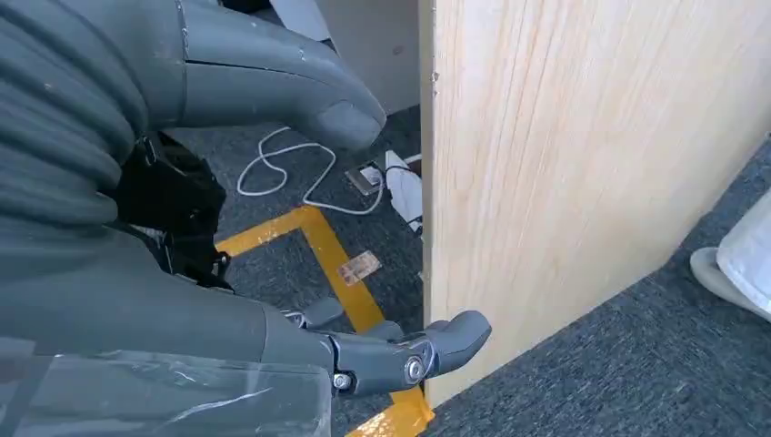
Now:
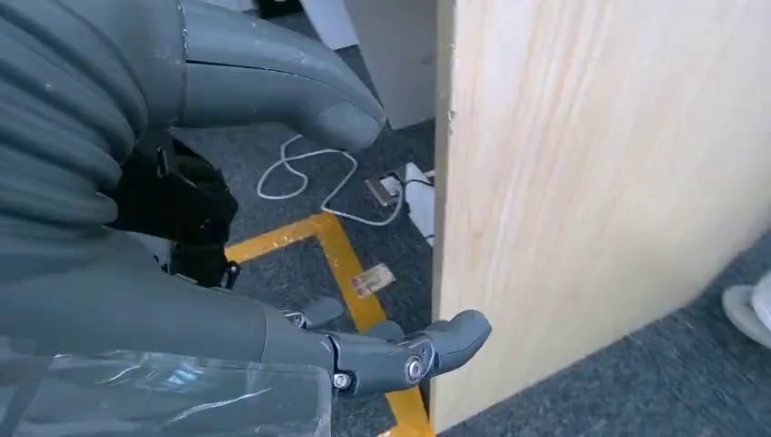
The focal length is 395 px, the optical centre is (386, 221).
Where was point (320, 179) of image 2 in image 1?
[300, 173]
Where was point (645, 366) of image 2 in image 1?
[624, 329]
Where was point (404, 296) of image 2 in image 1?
[391, 281]
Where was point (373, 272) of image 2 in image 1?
[359, 260]
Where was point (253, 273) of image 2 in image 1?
[240, 268]
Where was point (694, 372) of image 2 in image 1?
[668, 331]
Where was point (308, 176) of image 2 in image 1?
[288, 171]
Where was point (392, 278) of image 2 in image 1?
[378, 264]
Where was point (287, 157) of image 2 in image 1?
[265, 153]
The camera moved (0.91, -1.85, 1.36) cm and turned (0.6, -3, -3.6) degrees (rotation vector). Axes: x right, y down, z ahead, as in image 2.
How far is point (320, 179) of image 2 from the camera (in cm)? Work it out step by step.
Match in image 1: (300, 173)
Lens distortion: small
With the camera's turn undone = (300, 173) rotated by (-0.6, 3, 3.6) degrees = (325, 173)
Parallax in y = 173 - 179 = -6 px, too small to triangulate
Depth by eye ≈ 106.6 cm
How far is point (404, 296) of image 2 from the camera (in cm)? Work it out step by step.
Match in image 1: (391, 281)
Lens distortion: small
With the camera's turn undone = (391, 281) rotated by (-0.6, 3, 3.6) degrees = (408, 286)
Parallax in y = 286 - 296 = -10 px
Pixels from centre = 286 - 221 = 65 px
Depth = (focal length * move down - pixels from centre * move ahead) / parallax = (395 * (-1.85) - 65 * 1.36) / (-10) = (-730.75 - 88.4) / (-10) = -819.15 / (-10) = 81.9 cm
